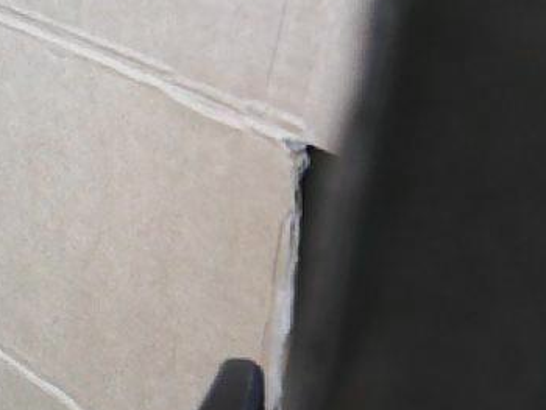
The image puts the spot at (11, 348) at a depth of 24.1 cm.
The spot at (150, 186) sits 18.6 cm from the camera.
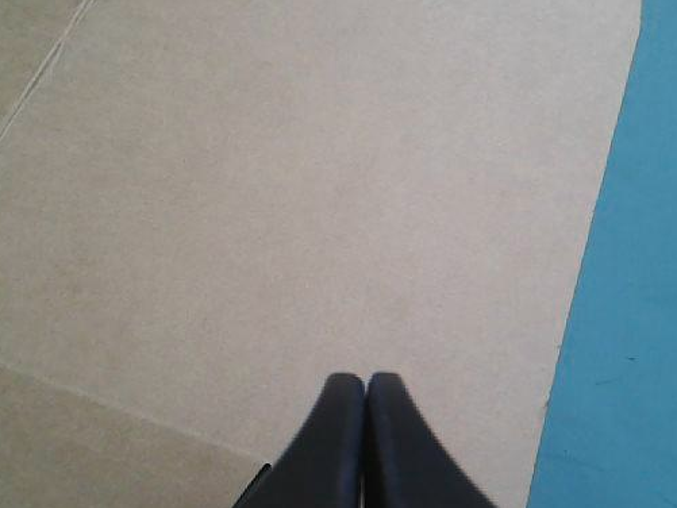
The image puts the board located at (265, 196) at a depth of 31.7 cm.
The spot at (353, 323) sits 29.2 cm from the camera.
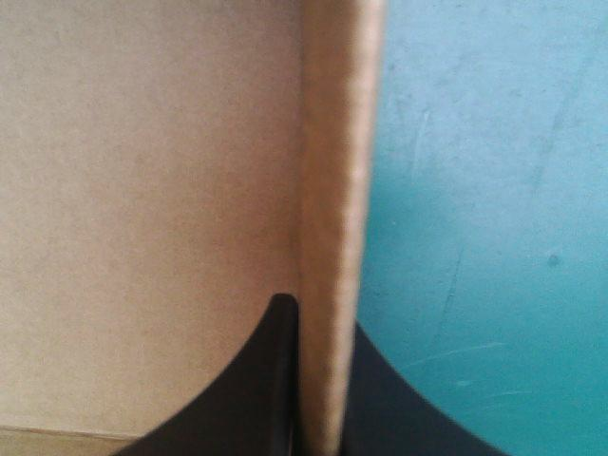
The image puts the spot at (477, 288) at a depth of 16.7 cm.
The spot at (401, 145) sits 15.5 cm from the camera.
